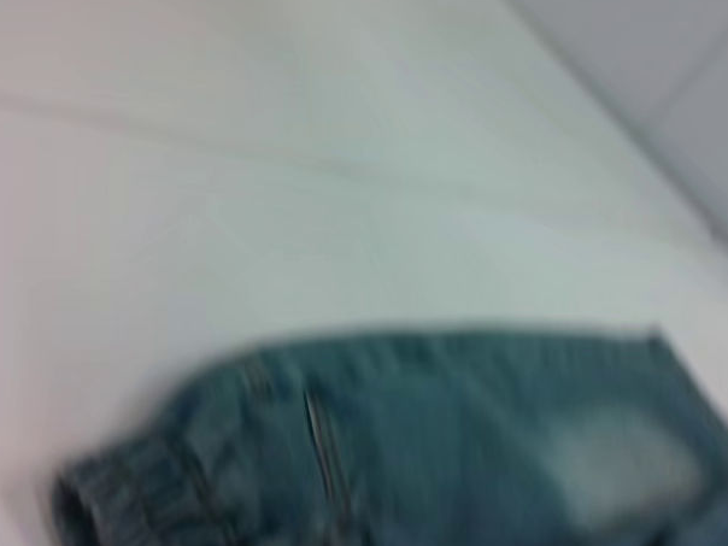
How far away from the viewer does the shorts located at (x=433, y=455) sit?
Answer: 32.4 centimeters.
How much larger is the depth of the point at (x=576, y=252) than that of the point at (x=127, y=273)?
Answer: 30.3 centimeters.
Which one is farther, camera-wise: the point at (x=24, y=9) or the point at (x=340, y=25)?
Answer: The point at (x=340, y=25).
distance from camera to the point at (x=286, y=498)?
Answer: 26.2 centimeters.
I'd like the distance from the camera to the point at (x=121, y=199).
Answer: 35.9 centimeters.
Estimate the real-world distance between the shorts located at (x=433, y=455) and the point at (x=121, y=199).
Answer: 19.3 centimeters.
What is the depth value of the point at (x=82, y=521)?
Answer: 22.8 centimeters.
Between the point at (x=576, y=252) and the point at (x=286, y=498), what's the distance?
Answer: 43.6 centimeters.
